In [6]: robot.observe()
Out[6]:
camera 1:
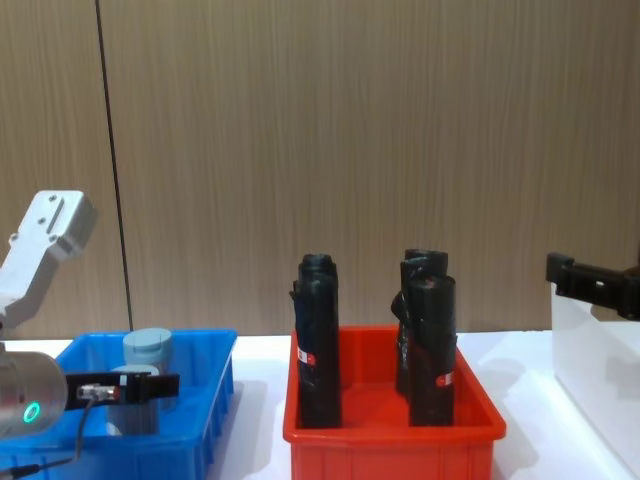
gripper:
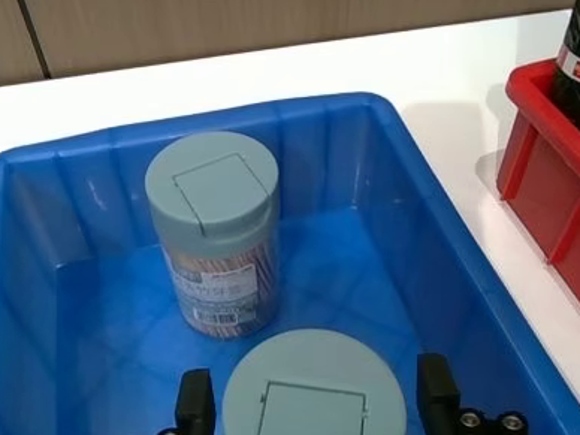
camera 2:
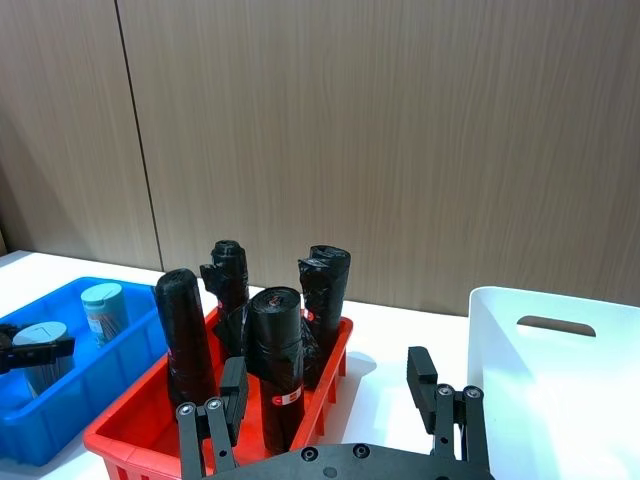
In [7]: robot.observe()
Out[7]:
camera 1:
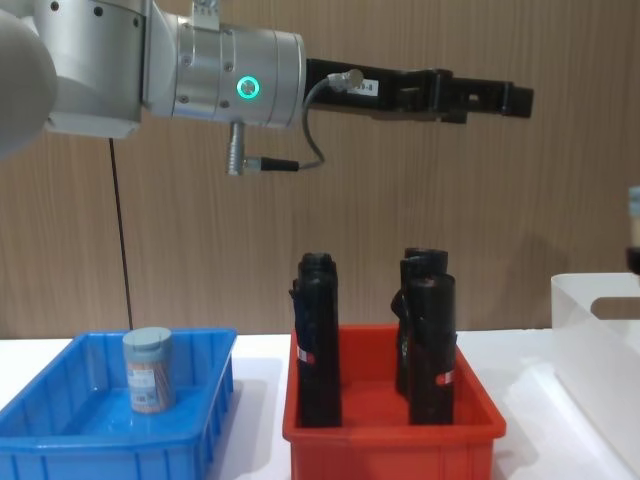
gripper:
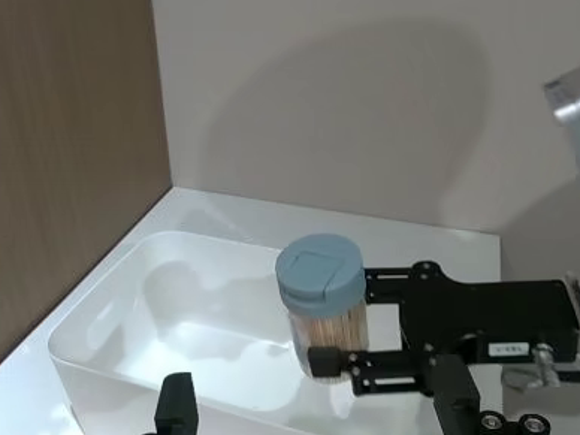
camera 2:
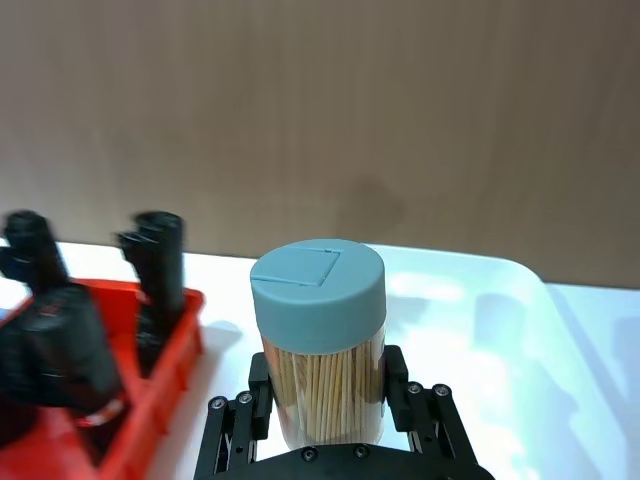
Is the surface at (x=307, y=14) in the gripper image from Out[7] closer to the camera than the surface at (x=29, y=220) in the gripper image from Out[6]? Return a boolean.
False
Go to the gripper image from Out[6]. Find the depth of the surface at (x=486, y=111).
About 386mm.
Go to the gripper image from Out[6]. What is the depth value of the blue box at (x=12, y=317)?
About 209mm.
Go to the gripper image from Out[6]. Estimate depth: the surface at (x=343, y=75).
About 410mm.
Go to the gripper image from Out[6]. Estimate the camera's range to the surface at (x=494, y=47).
About 437mm.
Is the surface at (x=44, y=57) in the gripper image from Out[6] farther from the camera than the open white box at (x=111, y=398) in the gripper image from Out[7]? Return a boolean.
False
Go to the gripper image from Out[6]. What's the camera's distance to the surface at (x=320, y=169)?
About 290mm.
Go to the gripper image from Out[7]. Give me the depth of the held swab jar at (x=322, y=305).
About 337mm.
